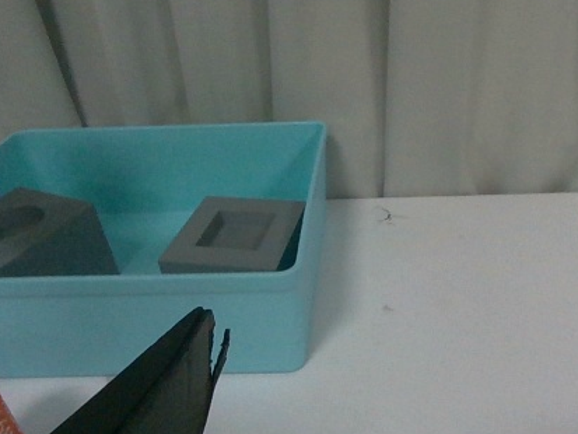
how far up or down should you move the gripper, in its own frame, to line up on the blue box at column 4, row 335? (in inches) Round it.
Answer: In gripper coordinates, the vertical correction needed to align with the blue box at column 4, row 335 is 8 inches down.
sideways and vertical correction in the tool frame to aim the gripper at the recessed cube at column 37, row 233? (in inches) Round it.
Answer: Aligning the claw with the recessed cube at column 37, row 233 in the gripper frame takes 11 inches to the left and 7 inches down.
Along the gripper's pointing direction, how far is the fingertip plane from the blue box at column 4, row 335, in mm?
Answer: About 206 millimeters, forward only.
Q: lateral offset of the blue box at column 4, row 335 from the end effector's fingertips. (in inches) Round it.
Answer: About 10 inches to the left.
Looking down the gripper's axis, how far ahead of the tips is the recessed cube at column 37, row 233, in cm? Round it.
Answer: Looks like 28 centimeters.
